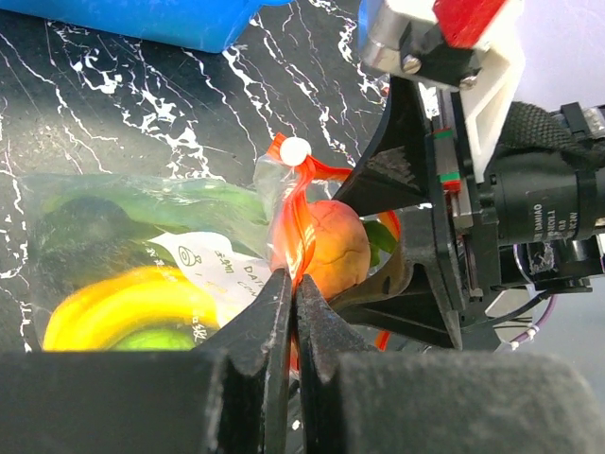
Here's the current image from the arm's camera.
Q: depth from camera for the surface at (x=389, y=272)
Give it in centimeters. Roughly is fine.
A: 19 centimeters
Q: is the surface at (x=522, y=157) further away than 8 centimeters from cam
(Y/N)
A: Y
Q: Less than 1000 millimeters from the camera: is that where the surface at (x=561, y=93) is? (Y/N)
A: Y
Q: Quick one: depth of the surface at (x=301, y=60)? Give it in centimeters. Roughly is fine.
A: 48 centimeters
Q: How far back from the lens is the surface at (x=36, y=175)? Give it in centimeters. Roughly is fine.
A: 33 centimeters
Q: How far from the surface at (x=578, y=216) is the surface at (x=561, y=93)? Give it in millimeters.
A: 565 millimeters
